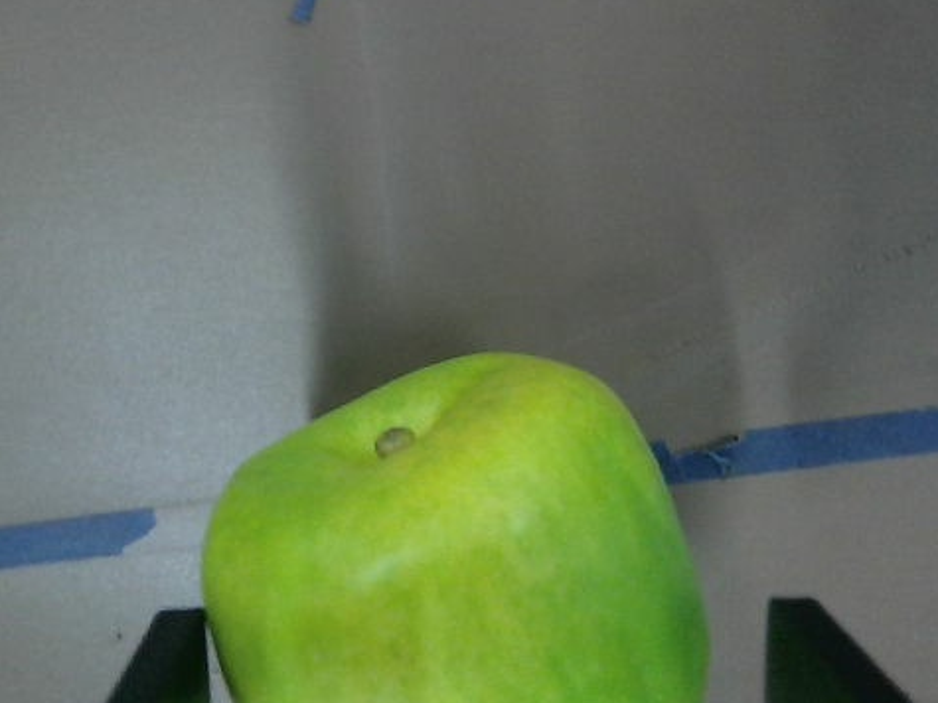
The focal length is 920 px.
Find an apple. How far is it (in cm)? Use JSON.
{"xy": [451, 579], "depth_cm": 12.4}
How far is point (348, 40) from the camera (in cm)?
17.8
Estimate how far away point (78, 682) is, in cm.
20.7
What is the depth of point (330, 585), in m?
0.13
